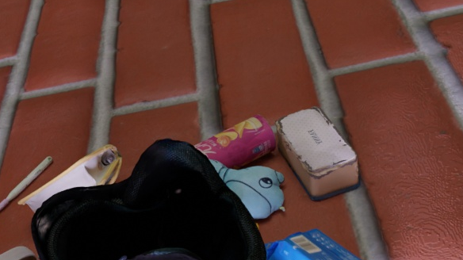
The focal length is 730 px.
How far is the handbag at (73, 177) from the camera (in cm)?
121.7
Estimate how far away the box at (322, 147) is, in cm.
117.0
